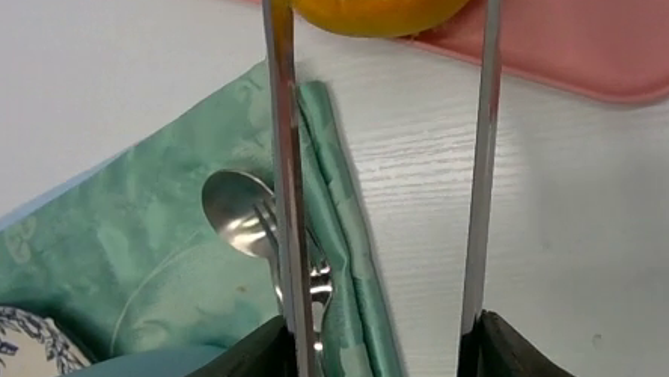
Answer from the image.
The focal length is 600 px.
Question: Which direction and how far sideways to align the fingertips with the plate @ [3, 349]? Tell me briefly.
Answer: Looks like 0.273 meters left.

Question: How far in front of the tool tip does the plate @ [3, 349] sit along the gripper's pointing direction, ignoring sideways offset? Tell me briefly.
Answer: About 0.128 meters.

